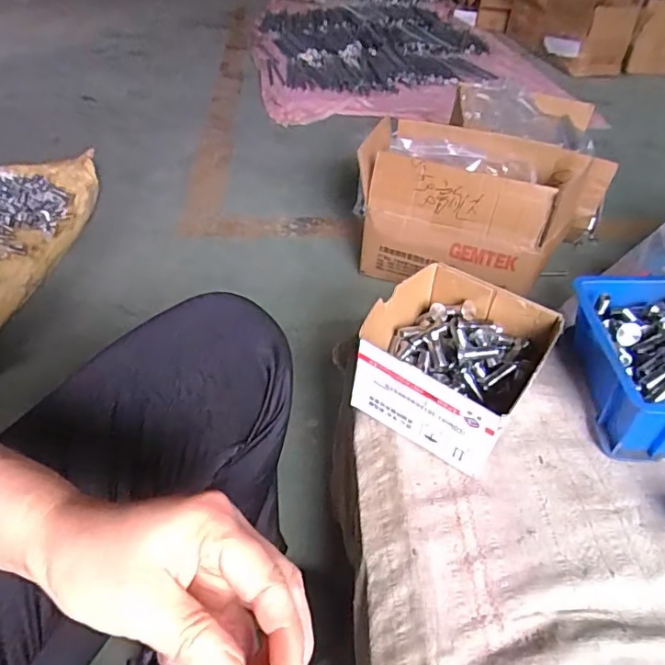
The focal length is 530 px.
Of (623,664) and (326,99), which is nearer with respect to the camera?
(623,664)

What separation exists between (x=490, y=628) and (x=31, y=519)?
29.1 centimetres

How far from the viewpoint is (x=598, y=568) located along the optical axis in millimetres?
383

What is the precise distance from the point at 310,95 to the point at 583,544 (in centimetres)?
202.0

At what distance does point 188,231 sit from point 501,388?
1.041 m

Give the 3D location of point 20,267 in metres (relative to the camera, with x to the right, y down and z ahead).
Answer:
(-0.655, -0.136, 1.130)

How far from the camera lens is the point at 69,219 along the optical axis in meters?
1.280

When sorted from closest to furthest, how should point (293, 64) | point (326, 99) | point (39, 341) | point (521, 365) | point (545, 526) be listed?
point (545, 526), point (521, 365), point (39, 341), point (326, 99), point (293, 64)

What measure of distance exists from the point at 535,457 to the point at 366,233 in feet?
2.413

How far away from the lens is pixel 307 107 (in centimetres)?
200.3

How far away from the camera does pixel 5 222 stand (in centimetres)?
125.0

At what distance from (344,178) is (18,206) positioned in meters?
0.852

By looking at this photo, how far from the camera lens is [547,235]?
1012 millimetres

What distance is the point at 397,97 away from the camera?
212.5 cm

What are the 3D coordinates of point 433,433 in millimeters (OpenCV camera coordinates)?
(84, 83, 433)

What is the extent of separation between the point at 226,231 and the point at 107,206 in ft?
1.082

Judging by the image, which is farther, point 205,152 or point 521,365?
point 205,152

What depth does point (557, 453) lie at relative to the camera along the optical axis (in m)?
0.459

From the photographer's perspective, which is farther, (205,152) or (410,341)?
(205,152)

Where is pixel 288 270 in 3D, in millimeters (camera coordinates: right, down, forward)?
(-97, -138, 1187)

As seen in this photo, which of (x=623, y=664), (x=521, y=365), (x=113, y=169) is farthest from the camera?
(x=113, y=169)

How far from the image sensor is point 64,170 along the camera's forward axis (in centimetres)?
138.7

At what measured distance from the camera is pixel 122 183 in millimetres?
1512
